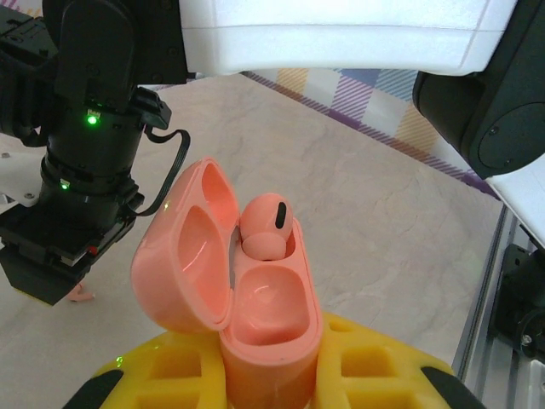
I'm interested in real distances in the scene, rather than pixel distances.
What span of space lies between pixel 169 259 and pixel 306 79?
88.6cm

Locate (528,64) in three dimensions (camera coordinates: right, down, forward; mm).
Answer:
(144, -78, 183)

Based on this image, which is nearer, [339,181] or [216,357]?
[216,357]

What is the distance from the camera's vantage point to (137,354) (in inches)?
2.51

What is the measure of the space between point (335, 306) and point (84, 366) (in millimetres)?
266

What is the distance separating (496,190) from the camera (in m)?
0.27

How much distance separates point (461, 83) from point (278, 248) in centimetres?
22.0

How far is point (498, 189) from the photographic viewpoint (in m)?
0.27

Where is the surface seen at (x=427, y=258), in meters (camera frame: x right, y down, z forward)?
(0.233, 0.077, 0.484)

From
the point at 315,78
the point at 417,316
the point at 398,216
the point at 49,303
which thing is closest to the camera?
the point at 49,303

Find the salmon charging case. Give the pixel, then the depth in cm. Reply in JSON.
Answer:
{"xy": [271, 327], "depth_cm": 6.8}

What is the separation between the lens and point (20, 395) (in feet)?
0.91

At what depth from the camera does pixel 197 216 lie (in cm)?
7.2

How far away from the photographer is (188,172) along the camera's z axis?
8.2 centimetres

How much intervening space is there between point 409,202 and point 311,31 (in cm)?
47.0

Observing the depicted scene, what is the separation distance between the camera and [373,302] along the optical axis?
0.41 m

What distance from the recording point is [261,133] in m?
0.67

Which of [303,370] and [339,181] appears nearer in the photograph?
[303,370]
